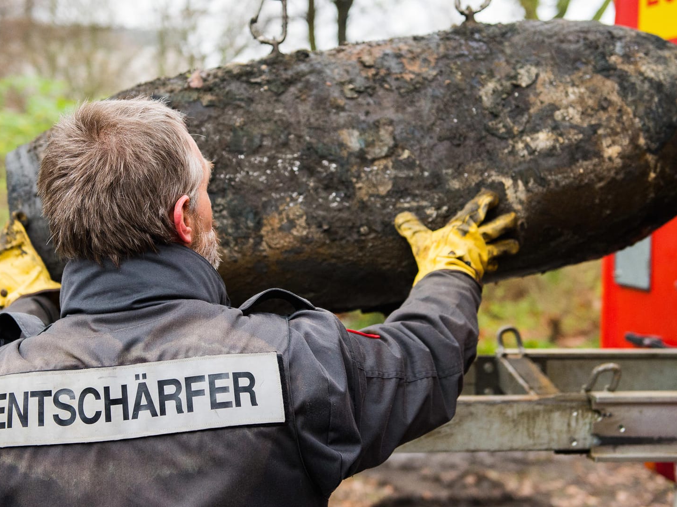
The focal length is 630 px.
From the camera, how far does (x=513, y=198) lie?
6.27ft

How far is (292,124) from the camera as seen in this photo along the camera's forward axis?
1943 millimetres

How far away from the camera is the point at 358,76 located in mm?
1992

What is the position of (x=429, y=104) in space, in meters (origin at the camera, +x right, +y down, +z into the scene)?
(0.29, -0.47, 1.96)

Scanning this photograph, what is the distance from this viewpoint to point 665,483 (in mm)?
4066

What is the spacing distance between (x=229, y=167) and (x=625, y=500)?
10.8ft

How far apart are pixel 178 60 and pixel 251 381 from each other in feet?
24.7

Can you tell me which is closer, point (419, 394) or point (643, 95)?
point (419, 394)

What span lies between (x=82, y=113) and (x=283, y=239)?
0.81 meters

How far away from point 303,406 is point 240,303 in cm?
108

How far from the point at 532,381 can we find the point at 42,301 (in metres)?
1.59

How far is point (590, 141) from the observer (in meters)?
1.91

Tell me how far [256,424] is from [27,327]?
531 mm

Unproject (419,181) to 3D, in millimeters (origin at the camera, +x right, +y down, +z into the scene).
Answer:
(248, -219, 1916)

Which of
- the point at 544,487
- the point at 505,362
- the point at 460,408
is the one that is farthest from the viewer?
the point at 544,487

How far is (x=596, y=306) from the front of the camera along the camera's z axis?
7.58 meters

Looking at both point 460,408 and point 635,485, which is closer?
point 460,408

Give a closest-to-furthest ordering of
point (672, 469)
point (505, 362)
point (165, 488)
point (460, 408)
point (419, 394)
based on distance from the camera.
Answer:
point (165, 488), point (419, 394), point (460, 408), point (505, 362), point (672, 469)

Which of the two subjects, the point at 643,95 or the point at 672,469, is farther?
the point at 672,469

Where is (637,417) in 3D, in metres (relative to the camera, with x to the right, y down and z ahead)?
(0.86, 0.47, 1.81)

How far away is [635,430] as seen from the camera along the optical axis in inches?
71.4

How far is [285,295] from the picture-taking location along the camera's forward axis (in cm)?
123

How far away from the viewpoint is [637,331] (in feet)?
10.7
